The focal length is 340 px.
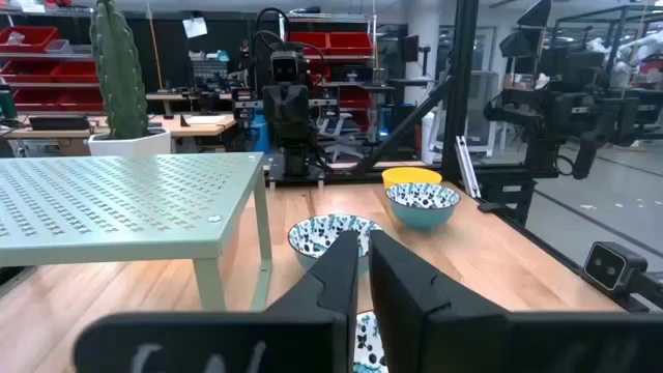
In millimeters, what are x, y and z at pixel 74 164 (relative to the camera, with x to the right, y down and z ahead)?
(-289, -28, 368)

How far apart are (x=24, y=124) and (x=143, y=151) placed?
2105 mm

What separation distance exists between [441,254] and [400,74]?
3431 millimetres

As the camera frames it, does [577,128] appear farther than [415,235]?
Yes

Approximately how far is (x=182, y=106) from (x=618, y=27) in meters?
4.96

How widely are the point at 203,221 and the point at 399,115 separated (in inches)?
137.34

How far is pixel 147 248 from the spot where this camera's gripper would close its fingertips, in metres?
0.15

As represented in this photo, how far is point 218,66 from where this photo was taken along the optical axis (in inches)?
180.69

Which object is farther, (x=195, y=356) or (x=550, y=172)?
(x=550, y=172)

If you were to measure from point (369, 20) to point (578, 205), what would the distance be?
11.086ft

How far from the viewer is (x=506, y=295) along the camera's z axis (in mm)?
390

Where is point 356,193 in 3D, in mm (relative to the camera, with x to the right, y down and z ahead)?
(48, 8, 721)

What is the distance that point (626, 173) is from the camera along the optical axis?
321.9 centimetres

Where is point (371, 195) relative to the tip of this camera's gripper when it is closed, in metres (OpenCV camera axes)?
(0.068, -0.007, 0.598)

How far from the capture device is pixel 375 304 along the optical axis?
0.312 feet

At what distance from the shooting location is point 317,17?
4433 millimetres

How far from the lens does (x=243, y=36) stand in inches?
179.53

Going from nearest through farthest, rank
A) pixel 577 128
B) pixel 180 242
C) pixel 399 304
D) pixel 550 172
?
pixel 399 304 → pixel 180 242 → pixel 577 128 → pixel 550 172

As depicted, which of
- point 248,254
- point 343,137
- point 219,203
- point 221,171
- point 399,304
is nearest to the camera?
point 399,304

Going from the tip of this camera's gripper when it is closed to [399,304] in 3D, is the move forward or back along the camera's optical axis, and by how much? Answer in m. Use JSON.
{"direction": "back", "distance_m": 0.036}

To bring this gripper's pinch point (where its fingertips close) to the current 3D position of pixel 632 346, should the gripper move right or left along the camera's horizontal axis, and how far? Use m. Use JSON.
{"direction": "right", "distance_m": 0.021}

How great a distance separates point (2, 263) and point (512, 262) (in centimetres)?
51.4

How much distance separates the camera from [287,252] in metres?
0.49

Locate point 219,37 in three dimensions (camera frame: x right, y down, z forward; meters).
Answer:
(-1.576, -2.075, 4.554)

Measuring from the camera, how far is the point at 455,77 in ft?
2.46

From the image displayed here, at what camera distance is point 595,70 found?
648 millimetres
